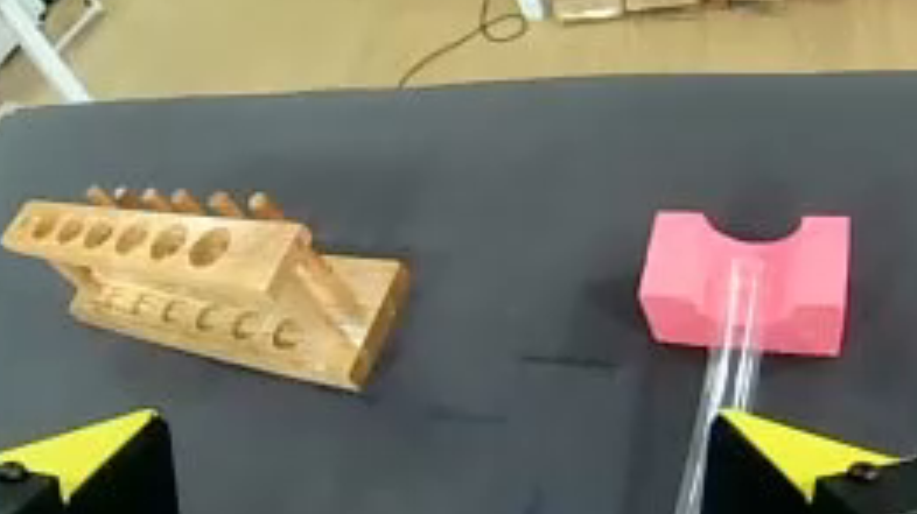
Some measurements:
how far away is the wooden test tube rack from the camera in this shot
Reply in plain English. I'd estimate 11.7 inches.
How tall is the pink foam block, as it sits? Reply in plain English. It's 1.6 inches tall.
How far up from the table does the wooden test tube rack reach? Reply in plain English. I'd say 3.4 inches.
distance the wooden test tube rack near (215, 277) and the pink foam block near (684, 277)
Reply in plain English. roughly 7.5 inches
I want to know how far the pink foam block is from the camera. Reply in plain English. The pink foam block sits about 10.7 inches away.
